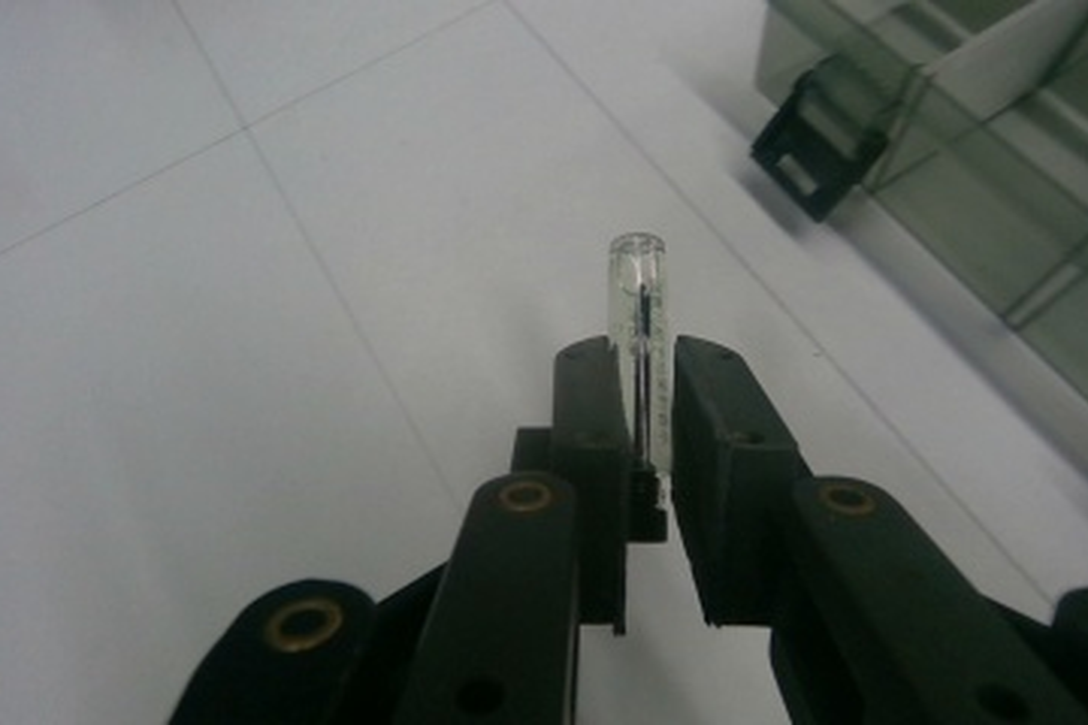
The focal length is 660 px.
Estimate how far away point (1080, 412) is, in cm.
14.6
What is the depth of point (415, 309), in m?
0.17
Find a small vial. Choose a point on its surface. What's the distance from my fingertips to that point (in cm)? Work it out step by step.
Where the fingertips would meet: at (634, 400), depth: about 11.2 cm
Small vial: at (639, 285), depth: about 9.4 cm
Ahead = object depth - fingertip depth = 9.4 - 11.2 = -1.8 cm
Right of the fingertips: about -0.1 cm
Down from the fingertips: about -1.7 cm
Distance = sqrt(ahead^2 + right^2 + down^2) = sqrt((-1.8)^2 + (-0.1)^2 + (-1.7)^2) = 2.5 cm
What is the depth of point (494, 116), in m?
0.19
